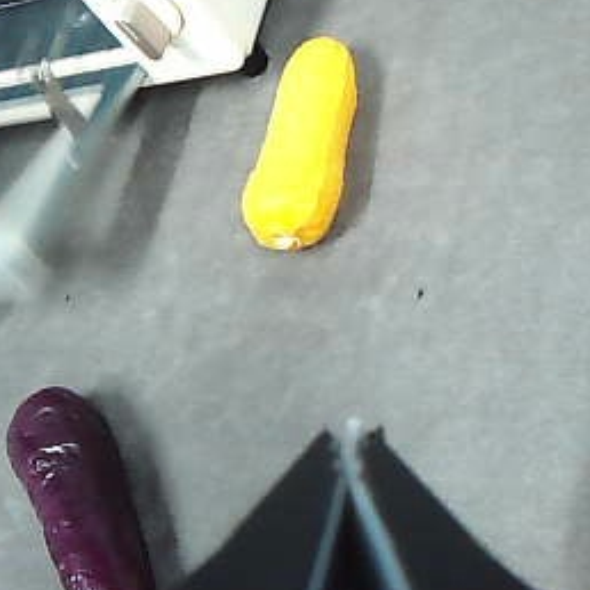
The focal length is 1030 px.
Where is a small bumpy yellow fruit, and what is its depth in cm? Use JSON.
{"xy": [296, 184], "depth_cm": 49.0}
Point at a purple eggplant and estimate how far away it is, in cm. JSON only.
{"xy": [67, 463], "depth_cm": 45.9}
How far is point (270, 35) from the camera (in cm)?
61.3
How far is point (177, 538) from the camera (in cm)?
45.6
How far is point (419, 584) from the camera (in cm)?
9.0
